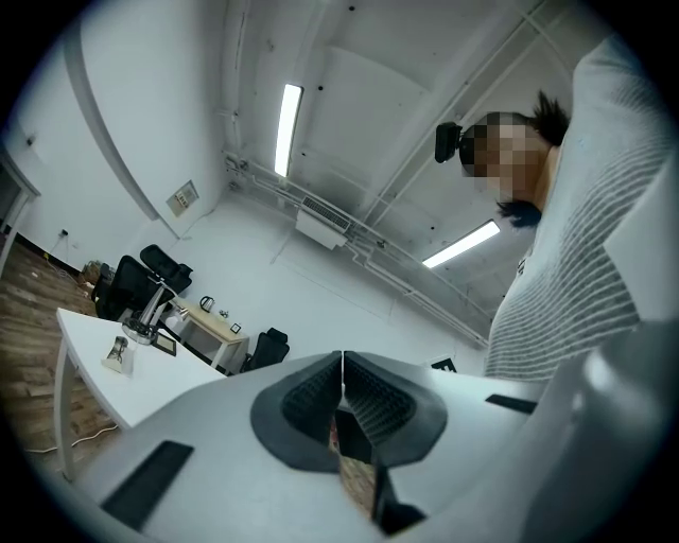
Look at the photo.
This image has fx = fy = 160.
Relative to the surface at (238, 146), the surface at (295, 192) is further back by 0.91 m.
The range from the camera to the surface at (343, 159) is 2.10 m.
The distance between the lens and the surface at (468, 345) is 3.75 m.
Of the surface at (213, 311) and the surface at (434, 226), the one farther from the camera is the surface at (434, 226).
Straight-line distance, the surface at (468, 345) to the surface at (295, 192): 6.01 m.
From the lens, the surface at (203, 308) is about 1.93 m away.
